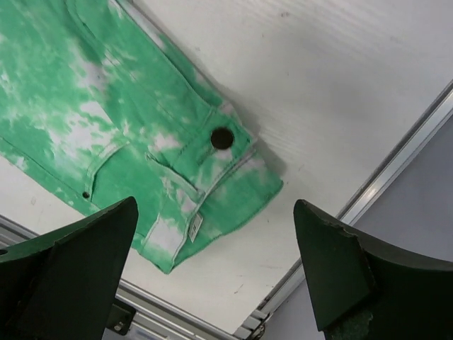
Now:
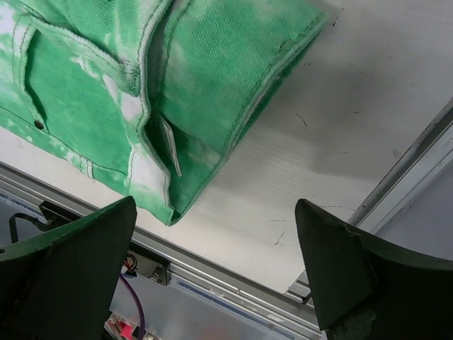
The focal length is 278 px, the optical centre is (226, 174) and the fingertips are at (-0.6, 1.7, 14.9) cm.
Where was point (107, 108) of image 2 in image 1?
[147, 194]
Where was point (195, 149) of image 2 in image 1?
[204, 228]
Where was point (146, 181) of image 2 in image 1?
[160, 242]
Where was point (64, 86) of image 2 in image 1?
[123, 177]
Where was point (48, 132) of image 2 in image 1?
[90, 201]
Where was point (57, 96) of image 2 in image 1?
[115, 182]
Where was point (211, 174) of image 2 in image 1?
[210, 241]
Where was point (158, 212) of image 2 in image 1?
[162, 264]
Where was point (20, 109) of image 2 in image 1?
[75, 183]
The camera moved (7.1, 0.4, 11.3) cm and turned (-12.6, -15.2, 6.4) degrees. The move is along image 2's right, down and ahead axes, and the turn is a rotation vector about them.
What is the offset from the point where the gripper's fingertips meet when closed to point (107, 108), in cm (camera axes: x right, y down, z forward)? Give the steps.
Match in image 1: (147, 194)
Lens distortion: small
With the camera's turn undone = (147, 194) rotated by (12.6, 15.2, -6.4) degrees = (222, 137)
Shift in x = 222 - 107 = 115 px
Pixels from centre = 222 - 226 = -4 px
Depth = (focal length * move right - pixels from centre * move ahead) / shift = (278 * 7.1 - (-4) * 11.3) / 115 = (1973.8 - (-45.2)) / 115 = 2019 / 115 = 17.6 cm
Right of the camera = (x - centre x) * depth / focal length = (107 - 226) * 17.6 / 278 = -7.5 cm
Down from the camera = (y - centre y) * depth / focal length = (108 - 174) * 17.6 / 278 = -4.2 cm
From the fingertips = (right, down, depth) - fingertips = (-7.5, -4.2, 17.6) - (-0.6, 1.7, 14.9) = (-6.9, -5.9, 2.7) cm
If I closed now, would that point be between the fingertips? no
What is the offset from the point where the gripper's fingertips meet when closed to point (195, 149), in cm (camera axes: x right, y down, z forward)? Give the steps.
Match in image 1: (204, 228)
Lens distortion: small
With the camera's turn undone = (204, 228) rotated by (12.6, 15.2, -6.4) degrees = (281, 164)
Shift in x = 281 - 195 = 86 px
Pixels from centre = 281 - 226 = 55 px
Depth = (focal length * move right - pixels from centre * move ahead) / shift = (278 * 7.1 - 55 * 11.3) / 86 = (1973.8 - 621.5) / 86 = 1352.3 / 86 = 15.7 cm
Right of the camera = (x - centre x) * depth / focal length = (195 - 226) * 15.7 / 278 = -1.8 cm
Down from the camera = (y - centre y) * depth / focal length = (149 - 174) * 15.7 / 278 = -1.4 cm
From the fingertips = (right, down, depth) - fingertips = (-1.8, -1.4, 15.7) - (-0.6, 1.7, 14.9) = (-1.2, -3.1, 0.8) cm
If I closed now, would that point be between the fingertips? no
